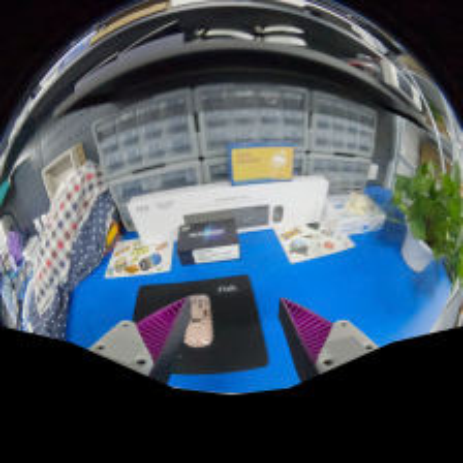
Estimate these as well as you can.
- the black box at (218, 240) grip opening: 9.2 centimetres
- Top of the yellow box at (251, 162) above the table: 23.5 centimetres
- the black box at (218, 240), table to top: 5.7 centimetres
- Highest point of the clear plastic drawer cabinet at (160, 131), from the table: 37.6 centimetres
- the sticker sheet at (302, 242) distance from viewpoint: 45.5 centimetres
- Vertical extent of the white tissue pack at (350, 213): 10.0 centimetres
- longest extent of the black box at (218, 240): 13.9 centimetres
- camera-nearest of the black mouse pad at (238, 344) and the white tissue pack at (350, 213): the black mouse pad
